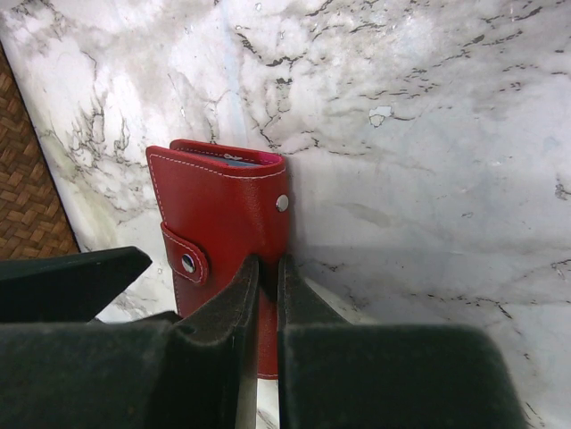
Operator: Which sits in front relative to the camera, point (315, 148) or point (128, 42)? Tell me briefly.
Robot: It's point (315, 148).
Operator: How far is point (418, 56) from where the picture was taken? Tell me briefly.
Robot: I'd estimate 0.093 m.
Operator: I need to know if point (217, 136) is closer than 0.09 m to the camera.
Robot: no
Operator: Depth-wise, how much farther is point (404, 257) than point (518, 34)? Tell me briefly.
Robot: The gap is 0.039 m.
Operator: Estimate the camera's range to point (299, 248). Tell me briefly.
Robot: Somewhere near 0.147 m.
Operator: I'm wondering how far point (299, 248) is from point (128, 42). Tell me briefly.
Robot: Close to 0.133 m.
